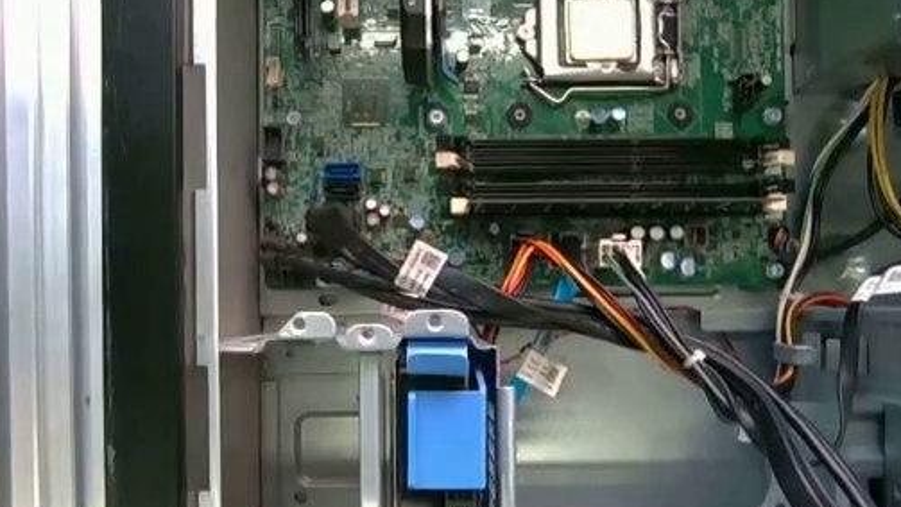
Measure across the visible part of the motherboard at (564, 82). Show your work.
Real span ≈ 24.4 cm
Edge pixels: (264, 82), (785, 82)
Apparent span = 785 − 264 = 521 px
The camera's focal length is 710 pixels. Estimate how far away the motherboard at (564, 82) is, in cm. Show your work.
Depth = focal length × real span ÷ apparent span = 710 × 24.4 ÷ 521 = 33.3 cm
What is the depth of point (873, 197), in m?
0.308
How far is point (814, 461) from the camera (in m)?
0.255
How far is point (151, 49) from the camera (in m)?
0.173
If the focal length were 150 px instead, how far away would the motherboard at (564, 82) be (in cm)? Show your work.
Depth = focal length × real span ÷ apparent span = 150 × 24.4 ÷ 521 = 7.0 cm
